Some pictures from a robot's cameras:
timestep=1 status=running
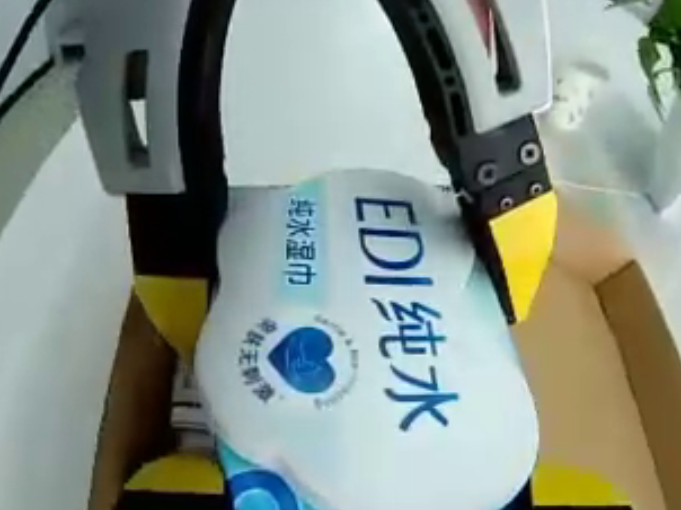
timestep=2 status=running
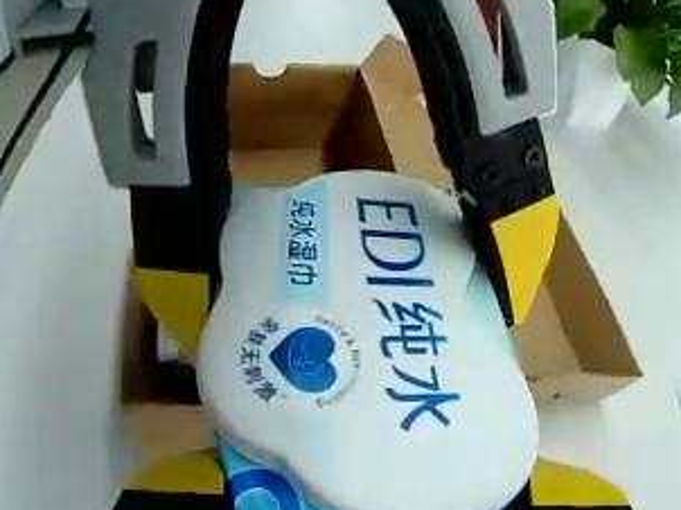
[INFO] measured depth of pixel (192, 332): 4.9 inches
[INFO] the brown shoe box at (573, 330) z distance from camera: 12.7 inches
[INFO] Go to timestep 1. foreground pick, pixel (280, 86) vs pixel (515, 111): pixel (515, 111)
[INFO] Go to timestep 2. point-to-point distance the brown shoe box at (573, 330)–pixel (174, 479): 12.4 inches
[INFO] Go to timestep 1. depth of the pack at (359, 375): 3.7 inches
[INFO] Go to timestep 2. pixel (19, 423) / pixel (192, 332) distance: 8.6 inches
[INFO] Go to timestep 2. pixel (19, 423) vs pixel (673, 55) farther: pixel (673, 55)
